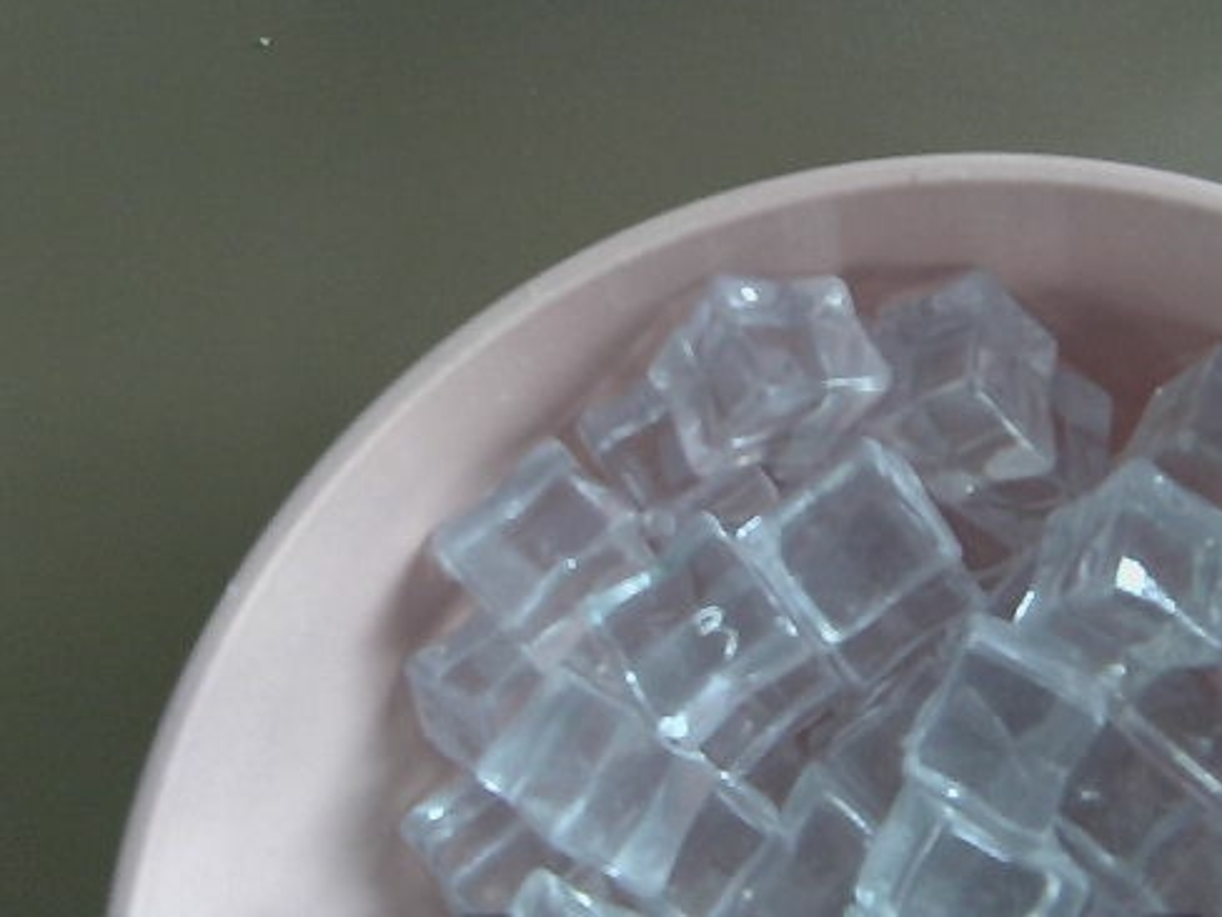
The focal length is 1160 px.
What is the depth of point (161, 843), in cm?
13.4
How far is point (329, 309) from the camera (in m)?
0.239
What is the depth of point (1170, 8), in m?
0.236
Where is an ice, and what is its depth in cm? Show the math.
Position in the image: (775, 367)
Edges: (673, 421), (857, 323)
Apparent span = sqrt((857 - 673)**2 + (421 - 323)**2) = 208 px
Physical span ~ 2.9 cm
Distance from the camera = focal length * physical span / apparent span = 1160 * 2.9 / 208 = 16.2 cm
